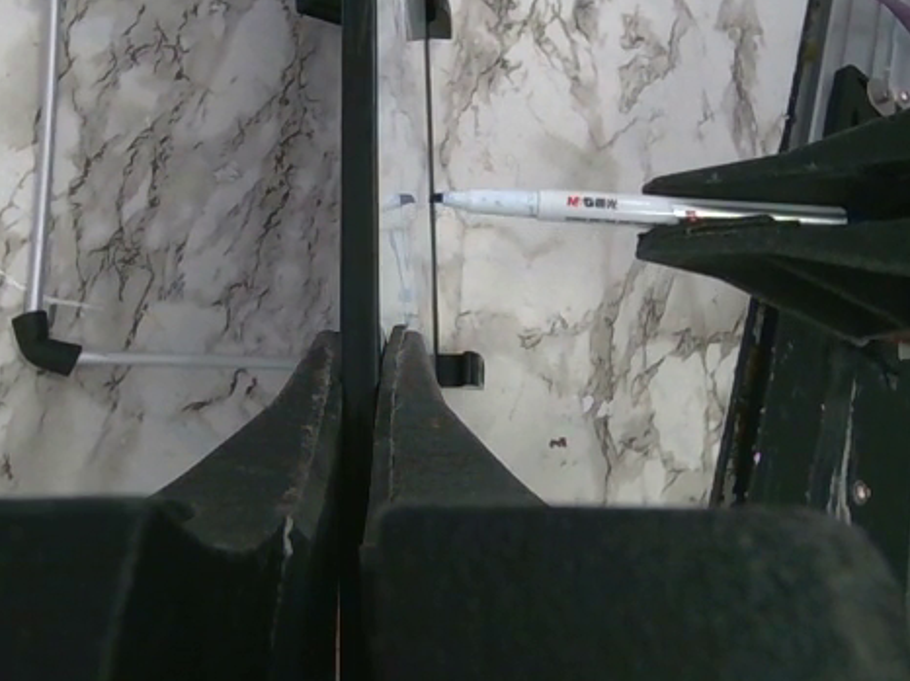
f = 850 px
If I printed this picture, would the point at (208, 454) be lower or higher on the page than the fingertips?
lower
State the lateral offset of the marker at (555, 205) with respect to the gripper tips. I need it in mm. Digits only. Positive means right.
52
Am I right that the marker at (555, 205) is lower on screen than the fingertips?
no
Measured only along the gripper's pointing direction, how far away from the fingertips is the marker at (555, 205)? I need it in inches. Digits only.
3.6
